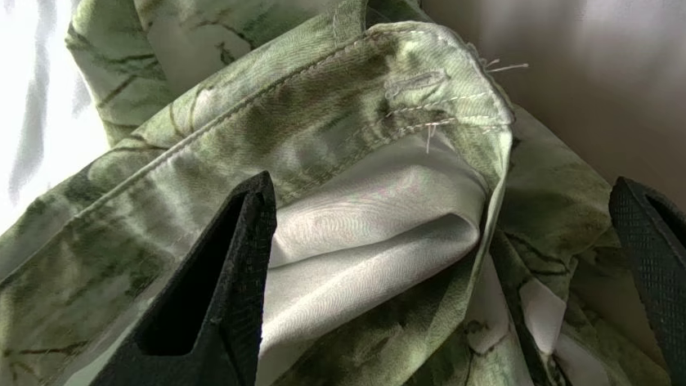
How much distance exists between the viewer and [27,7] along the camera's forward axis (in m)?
0.272

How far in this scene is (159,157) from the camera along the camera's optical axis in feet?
0.498

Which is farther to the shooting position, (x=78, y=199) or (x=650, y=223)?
(x=78, y=199)

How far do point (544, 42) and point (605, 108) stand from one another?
0.026m

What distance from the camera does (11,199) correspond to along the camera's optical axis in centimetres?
36.4

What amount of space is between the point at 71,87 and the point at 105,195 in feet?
0.461

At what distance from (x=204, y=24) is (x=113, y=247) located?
0.074m

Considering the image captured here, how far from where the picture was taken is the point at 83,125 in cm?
28.2

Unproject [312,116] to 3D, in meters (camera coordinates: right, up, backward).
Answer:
(-0.007, 0.019, -0.134)

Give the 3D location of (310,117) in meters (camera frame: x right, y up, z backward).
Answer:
(-0.008, 0.019, -0.135)

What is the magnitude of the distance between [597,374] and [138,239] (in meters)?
0.136

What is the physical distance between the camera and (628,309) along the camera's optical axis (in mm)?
158

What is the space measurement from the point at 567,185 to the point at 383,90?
53mm

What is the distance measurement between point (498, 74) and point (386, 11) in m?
0.045

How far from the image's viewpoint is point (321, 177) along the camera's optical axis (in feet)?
0.465

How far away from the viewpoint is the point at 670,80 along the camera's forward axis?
5.20 inches

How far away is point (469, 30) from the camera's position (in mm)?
155

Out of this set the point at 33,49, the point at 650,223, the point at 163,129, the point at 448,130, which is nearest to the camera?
the point at 650,223

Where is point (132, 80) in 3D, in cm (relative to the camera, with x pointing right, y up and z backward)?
(-6.2, 3.3, -16.7)

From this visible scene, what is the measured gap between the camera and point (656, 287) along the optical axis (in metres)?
0.089

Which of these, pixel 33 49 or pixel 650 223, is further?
pixel 33 49

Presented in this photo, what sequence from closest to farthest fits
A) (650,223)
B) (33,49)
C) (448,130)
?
1. (650,223)
2. (448,130)
3. (33,49)

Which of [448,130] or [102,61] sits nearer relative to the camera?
[448,130]
